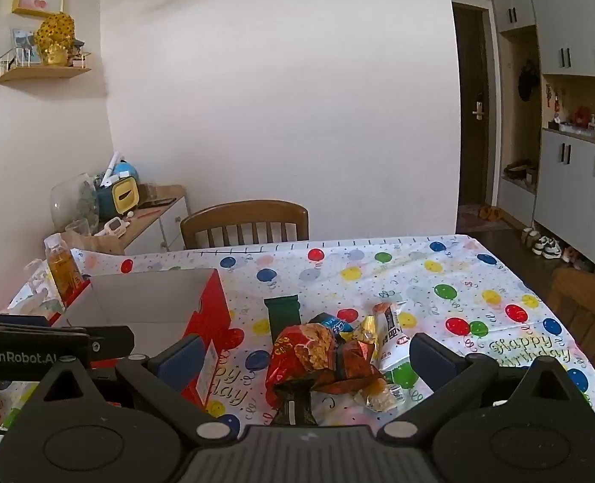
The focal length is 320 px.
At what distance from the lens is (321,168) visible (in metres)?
1.33

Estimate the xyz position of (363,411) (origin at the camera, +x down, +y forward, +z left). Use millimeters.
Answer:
(202, 338, -78)

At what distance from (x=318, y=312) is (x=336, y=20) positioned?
116.0 centimetres

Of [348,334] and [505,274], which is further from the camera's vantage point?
[505,274]

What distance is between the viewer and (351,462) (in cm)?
4.5

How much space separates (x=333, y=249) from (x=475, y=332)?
38.6cm

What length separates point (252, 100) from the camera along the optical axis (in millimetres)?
1226

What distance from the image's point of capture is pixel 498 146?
2.48m

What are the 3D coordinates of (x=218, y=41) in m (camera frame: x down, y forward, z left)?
(-0.836, 1.117, 0.332)

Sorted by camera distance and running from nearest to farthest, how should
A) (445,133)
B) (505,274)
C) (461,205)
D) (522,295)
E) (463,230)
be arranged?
(522,295) → (505,274) → (445,133) → (463,230) → (461,205)

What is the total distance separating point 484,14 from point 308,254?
307.2 cm

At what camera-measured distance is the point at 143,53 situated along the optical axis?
1124 millimetres

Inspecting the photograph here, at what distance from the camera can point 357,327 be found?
44.4 cm

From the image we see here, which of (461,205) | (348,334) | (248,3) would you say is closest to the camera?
(348,334)

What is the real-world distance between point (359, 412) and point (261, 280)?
0.37m

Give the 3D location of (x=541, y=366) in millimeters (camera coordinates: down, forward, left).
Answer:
(34, 65, -68)

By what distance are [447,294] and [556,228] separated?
6.990 ft

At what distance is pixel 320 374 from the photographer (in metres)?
0.35

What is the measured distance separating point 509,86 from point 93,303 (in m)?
3.29

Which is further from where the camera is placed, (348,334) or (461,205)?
(461,205)

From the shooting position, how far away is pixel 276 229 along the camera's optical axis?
111.3 cm

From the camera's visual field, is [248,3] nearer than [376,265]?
No

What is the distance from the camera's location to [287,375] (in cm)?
35.9
